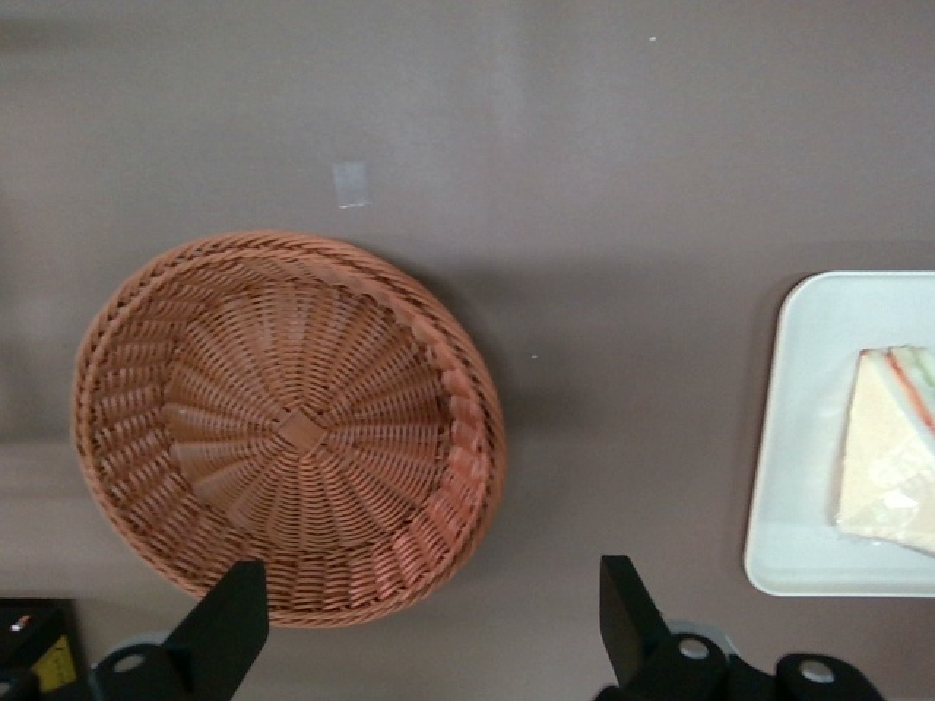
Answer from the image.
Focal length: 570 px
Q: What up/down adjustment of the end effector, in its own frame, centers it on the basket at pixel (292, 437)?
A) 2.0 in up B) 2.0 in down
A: B
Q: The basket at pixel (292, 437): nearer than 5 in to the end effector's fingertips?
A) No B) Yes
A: A
